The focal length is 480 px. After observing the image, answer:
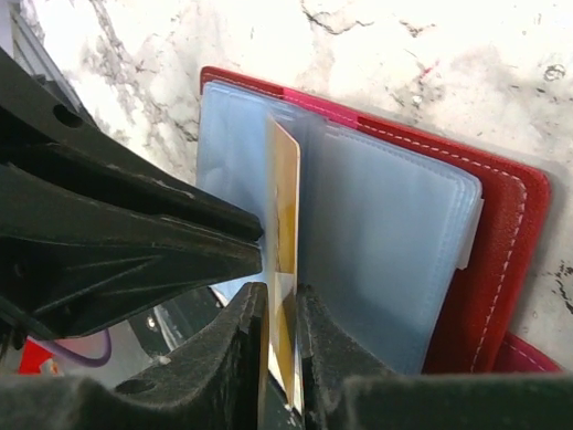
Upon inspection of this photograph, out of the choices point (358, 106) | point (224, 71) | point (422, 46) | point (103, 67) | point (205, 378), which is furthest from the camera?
point (103, 67)

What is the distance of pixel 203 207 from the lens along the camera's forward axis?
0.576 ft

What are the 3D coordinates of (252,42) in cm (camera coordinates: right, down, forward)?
(-1.3, -6.6, 18.7)

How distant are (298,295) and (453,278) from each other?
41 mm

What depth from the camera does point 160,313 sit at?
1.054ft

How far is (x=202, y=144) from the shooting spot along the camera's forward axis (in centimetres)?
21.1

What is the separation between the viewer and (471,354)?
0.393 ft

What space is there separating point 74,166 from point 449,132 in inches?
4.49

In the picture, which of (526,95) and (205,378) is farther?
(526,95)

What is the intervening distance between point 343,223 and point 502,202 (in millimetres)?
50

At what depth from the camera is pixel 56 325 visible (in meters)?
0.171

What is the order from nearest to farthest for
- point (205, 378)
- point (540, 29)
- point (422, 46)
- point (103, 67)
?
point (205, 378)
point (540, 29)
point (422, 46)
point (103, 67)

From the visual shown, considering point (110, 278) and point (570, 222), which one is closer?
point (570, 222)

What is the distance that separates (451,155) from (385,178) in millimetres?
18

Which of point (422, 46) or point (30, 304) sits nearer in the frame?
point (422, 46)

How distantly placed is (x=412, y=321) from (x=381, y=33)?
8.0 centimetres

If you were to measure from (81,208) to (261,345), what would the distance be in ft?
0.225

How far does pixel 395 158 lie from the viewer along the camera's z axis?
0.126 m

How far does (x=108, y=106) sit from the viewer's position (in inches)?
13.76

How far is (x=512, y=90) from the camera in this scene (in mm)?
107

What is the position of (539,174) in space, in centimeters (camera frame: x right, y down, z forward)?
(5.5, -0.9, 10.3)

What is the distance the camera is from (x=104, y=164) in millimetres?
157

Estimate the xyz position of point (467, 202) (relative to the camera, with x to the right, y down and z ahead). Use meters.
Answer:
(0.042, -0.003, 0.109)
